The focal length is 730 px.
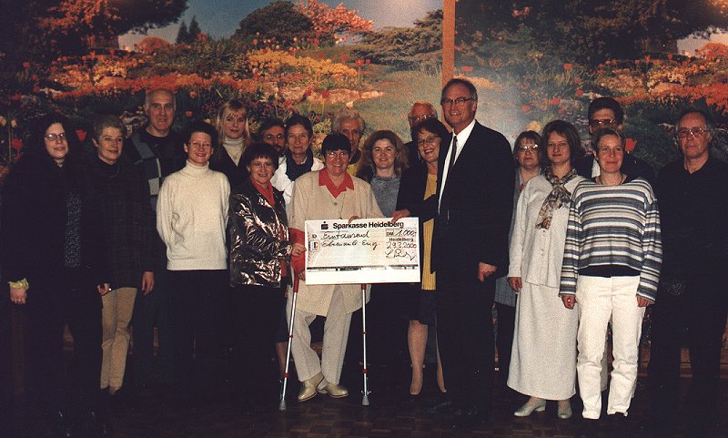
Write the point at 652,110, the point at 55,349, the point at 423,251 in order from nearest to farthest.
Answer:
the point at 55,349, the point at 423,251, the point at 652,110

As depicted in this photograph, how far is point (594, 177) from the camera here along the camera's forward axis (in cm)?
472

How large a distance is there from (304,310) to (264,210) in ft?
2.58

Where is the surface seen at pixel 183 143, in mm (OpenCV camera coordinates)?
(-1358, -568, 5512)

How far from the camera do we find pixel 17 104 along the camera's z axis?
7.25 meters

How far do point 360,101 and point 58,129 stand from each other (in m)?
3.31

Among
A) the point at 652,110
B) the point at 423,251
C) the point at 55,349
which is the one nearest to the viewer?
the point at 55,349

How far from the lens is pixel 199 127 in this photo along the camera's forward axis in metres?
5.04

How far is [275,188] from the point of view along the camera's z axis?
5344mm

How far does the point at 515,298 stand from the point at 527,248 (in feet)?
1.56

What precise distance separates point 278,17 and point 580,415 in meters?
4.59

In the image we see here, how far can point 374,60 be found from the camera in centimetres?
698

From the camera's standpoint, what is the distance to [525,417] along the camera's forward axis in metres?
4.79

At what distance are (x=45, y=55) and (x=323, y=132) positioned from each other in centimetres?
287

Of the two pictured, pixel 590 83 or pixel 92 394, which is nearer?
pixel 92 394

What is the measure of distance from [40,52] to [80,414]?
4318 millimetres

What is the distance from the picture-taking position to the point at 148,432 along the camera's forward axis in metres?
4.45

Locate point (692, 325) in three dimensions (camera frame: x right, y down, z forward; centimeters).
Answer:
(197, 64, 438)

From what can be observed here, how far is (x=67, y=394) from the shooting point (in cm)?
436

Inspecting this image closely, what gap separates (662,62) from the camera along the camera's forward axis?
671cm

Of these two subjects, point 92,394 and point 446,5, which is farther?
point 446,5

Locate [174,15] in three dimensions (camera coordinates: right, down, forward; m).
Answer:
(-1.86, -2.00, 7.20)

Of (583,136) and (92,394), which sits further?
(583,136)
